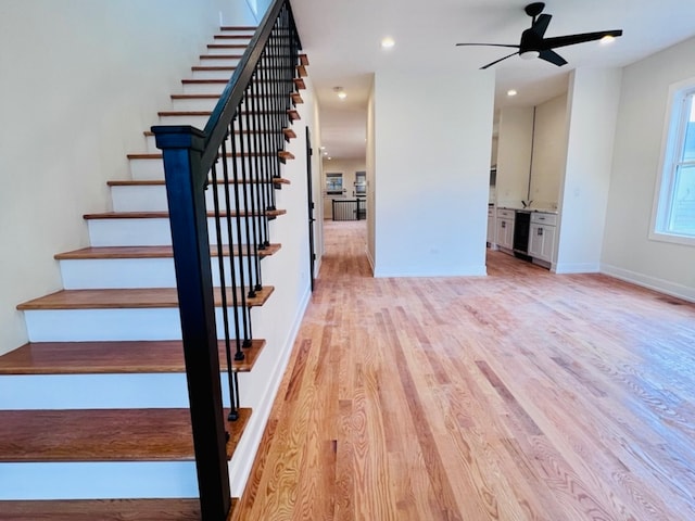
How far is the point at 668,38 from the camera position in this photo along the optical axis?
3.62 metres

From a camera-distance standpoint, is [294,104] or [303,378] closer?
[303,378]

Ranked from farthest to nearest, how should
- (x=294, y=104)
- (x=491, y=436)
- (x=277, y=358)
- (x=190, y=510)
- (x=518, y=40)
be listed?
(x=518, y=40) > (x=294, y=104) > (x=277, y=358) > (x=491, y=436) > (x=190, y=510)

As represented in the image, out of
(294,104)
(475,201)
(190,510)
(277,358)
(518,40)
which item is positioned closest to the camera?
(190,510)

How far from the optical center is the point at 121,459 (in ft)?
3.63

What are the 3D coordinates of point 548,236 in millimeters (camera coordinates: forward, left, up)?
(5152, -3020, 366)

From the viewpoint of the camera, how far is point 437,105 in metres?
4.58

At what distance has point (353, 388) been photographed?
81.0 inches

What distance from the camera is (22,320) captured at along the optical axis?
4.72 feet

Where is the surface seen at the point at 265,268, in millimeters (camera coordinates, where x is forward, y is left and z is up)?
(1800, 429, -43)

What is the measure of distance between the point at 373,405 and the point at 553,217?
4493 mm

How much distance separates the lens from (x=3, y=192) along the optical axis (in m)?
1.37

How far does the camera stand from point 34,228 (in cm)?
151

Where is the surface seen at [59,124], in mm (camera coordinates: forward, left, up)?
(1672, 1403, 663)

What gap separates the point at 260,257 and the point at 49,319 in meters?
0.90

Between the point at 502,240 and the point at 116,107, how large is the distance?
6385 millimetres

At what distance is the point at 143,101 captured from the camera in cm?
244

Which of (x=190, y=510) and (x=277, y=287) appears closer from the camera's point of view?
(x=190, y=510)

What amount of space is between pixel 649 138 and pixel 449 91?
97.0 inches

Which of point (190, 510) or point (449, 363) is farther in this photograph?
point (449, 363)

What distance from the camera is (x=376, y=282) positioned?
461 cm

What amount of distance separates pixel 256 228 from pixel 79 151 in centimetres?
103

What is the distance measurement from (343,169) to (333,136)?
255 inches
